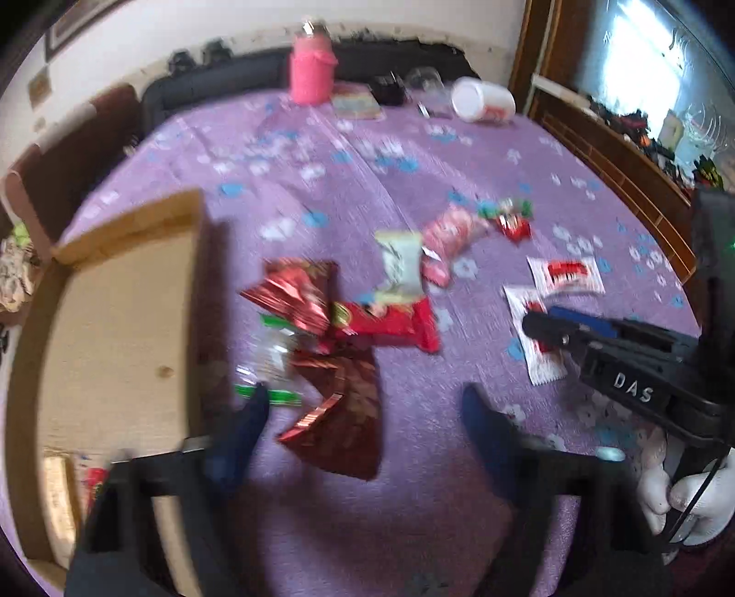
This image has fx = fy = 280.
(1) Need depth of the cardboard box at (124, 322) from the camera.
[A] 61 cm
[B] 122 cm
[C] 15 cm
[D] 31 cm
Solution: C
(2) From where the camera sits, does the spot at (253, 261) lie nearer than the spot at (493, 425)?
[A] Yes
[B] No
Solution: B
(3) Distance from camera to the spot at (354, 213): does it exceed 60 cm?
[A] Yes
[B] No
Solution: B
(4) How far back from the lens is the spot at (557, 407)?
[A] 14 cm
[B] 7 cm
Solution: A
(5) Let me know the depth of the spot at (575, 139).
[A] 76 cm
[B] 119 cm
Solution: A
